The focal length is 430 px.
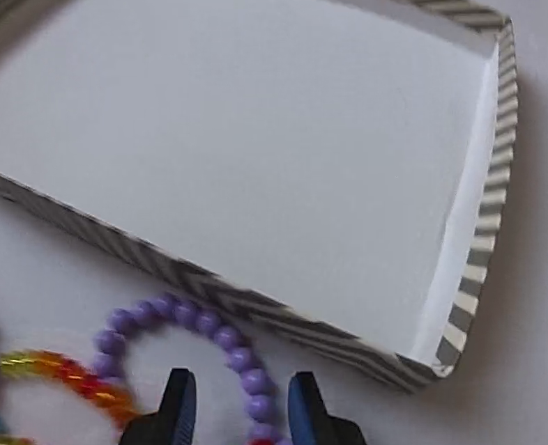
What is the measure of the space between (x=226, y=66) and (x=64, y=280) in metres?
0.141

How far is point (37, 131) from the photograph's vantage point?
0.203 metres

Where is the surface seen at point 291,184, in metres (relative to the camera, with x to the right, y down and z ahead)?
(0.008, -0.016, 0.183)

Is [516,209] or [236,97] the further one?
[236,97]

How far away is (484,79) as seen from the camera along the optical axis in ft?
0.749

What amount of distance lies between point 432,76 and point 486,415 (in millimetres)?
181

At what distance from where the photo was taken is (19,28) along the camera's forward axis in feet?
0.841

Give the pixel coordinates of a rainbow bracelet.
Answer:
(68, 376)

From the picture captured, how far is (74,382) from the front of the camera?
12.8 centimetres

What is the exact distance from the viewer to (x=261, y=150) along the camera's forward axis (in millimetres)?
192

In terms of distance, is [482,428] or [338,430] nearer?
[338,430]

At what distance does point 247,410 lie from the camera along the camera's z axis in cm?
13.4

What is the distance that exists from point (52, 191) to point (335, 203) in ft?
0.427

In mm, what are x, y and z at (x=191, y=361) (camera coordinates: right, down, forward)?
(-29, 49, 144)

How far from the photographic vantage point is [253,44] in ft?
0.769

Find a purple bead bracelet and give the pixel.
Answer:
[187,334]

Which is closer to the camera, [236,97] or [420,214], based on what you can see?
[420,214]

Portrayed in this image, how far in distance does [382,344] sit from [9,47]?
0.306 m

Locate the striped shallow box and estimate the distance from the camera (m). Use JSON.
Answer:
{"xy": [486, 209], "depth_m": 0.147}

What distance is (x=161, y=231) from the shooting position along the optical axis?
0.561 feet
